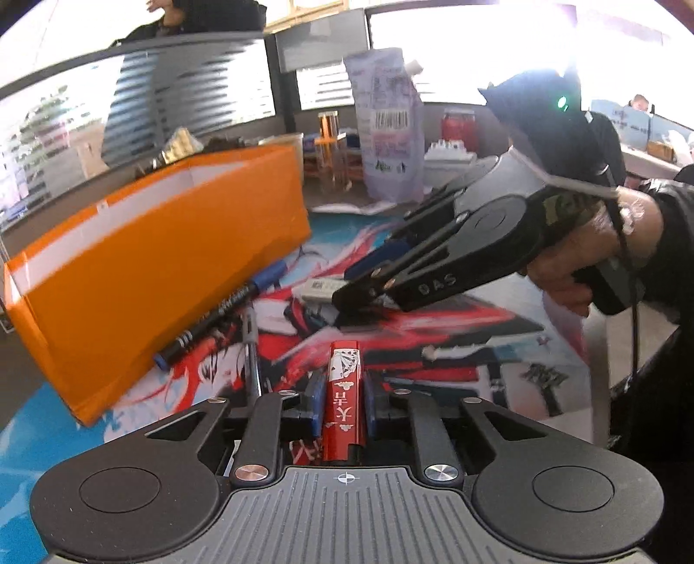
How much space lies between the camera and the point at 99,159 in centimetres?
37.2

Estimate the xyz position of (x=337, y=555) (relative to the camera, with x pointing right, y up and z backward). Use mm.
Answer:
(-2, -41, -40)

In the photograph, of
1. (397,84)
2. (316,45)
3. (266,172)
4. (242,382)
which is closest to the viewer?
(242,382)

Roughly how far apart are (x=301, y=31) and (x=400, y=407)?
783 millimetres

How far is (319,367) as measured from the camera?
19.5 cm

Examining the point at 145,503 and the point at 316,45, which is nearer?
the point at 145,503

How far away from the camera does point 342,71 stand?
0.571 meters

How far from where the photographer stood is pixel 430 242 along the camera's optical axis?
174mm

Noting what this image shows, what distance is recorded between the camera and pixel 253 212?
0.265 m

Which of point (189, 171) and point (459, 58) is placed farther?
point (459, 58)

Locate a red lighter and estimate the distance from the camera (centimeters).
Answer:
(343, 396), 12.8 centimeters

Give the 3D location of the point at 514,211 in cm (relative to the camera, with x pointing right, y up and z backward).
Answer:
(7.9, 4.2, -13.5)

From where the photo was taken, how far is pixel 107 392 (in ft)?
0.559

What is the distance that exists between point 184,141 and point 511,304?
1.893ft

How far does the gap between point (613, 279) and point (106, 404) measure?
0.354 meters

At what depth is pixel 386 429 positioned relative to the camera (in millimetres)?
96

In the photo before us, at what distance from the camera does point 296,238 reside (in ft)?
1.076

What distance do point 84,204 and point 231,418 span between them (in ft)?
1.679
